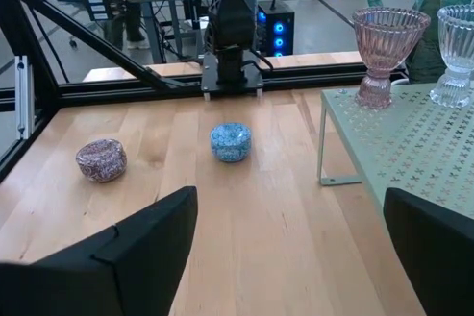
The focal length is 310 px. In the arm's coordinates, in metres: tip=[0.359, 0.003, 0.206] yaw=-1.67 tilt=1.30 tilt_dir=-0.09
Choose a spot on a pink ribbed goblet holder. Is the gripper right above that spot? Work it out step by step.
Pink ribbed goblet holder: at (388, 28)
Spot straight below the gripper: below the image
Error right in the image ≈ 0.097 m
Error up in the image ≈ 0.203 m
Image right, in the arm's axes = (cos(yaw), sin(yaw)) = (cos(-1.67), sin(-1.67)) = (-0.099, -0.995)
Image up, in the arm's axes = (-sin(yaw), cos(yaw)) = (0.995, -0.099)
Move = error right × image right + error up × image up = 0.097 × (-0.099, -0.995) + 0.203 × (0.995, -0.099) = (0.192, -0.117) m
Target = tip + move = (0.359, 0.003) + (0.192, -0.117) = (0.551, -0.114) m
Distance to move = √(0.192² + (-0.117)²) = 0.225 m
Lined up (within 0.02 m)? 0.225 ≥ 0.02, so no
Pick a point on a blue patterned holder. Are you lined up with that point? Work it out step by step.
Blue patterned holder: at (231, 134)
Spot straight below the gripper: below the image
Error right in the image ≈ -0.067 m
Error up in the image ≈ 0.310 m
Image right, in the arm's axes = (cos(yaw), sin(yaw)) = (cos(-1.67), sin(-1.67)) = (-0.099, -0.995)
Image up, in the arm's axes = (-sin(yaw), cos(yaw)) = (0.995, -0.099)
Move = error right × image right + error up × image up = -0.067 × (-0.099, -0.995) + 0.310 × (0.995, -0.099) = (0.315, 0.036) m
Target = tip + move = (0.359, 0.003) + (0.315, 0.036) = (0.674, 0.039) m
Distance to move = √(0.315² + 0.036²) = 0.317 m
Lined up (within 0.02 m)? 0.317 ≥ 0.02, so no
